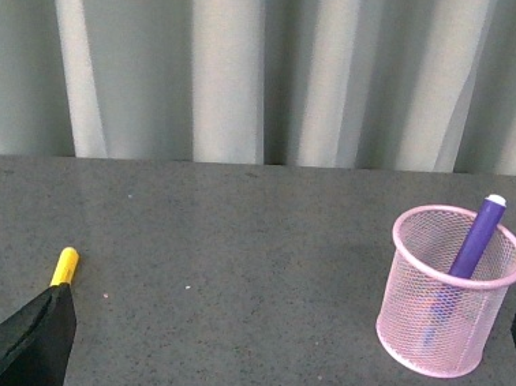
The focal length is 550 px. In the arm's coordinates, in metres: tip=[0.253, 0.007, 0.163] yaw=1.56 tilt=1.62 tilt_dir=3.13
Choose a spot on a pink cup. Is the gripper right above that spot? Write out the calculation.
Pink cup: pixel (434, 323)
Going straight down, the gripper lands: below the image
Gap right in the image ≈ 0.131 m
Gap up in the image ≈ 0.207 m
Image right, in the arm's axes = (cos(yaw), sin(yaw)) = (cos(1.56), sin(1.56)) = (0.011, 1.000)
Image up, in the arm's axes = (-sin(yaw), cos(yaw)) = (-1.000, 0.011)
Move = gap right · image right + gap up · image up = 0.131 · (0.011, 1.000) + 0.207 · (-1.000, 0.011) = (-0.206, 0.133) m
Target = tip + move = (0.253, 0.007) + (-0.206, 0.133) = (0.047, 0.140) m
Distance to move = √((-0.206)² + 0.133²) = 0.245 m
Lined up (within 0.02 m)? 0.245 ≥ 0.02, so no
